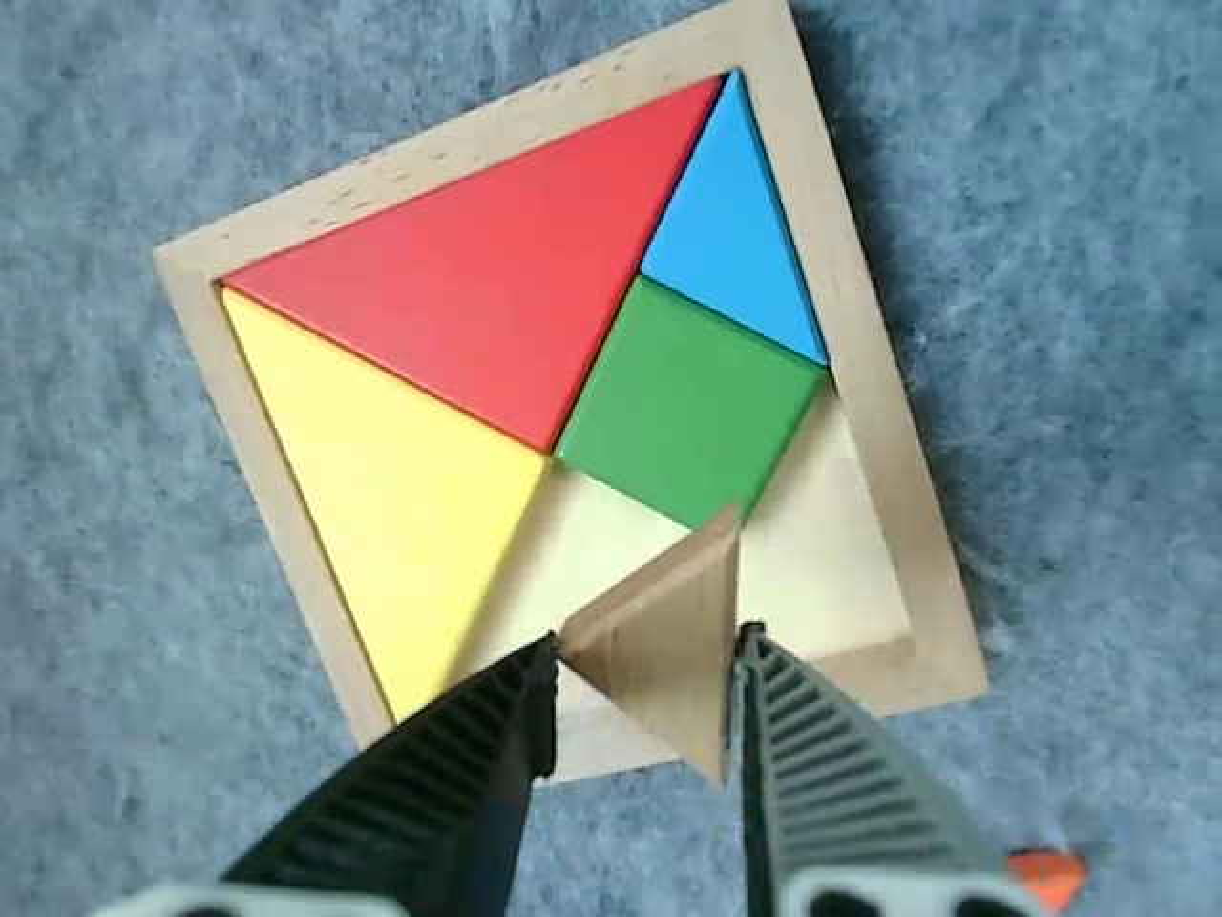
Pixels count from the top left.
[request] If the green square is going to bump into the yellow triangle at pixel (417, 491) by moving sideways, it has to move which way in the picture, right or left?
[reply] left
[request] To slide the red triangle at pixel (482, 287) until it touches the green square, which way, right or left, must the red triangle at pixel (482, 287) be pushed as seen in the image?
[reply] right
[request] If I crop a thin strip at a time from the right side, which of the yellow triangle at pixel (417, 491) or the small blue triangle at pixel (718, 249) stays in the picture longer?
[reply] the yellow triangle
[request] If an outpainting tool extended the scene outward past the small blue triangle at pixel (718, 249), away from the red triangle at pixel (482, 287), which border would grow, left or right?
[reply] right
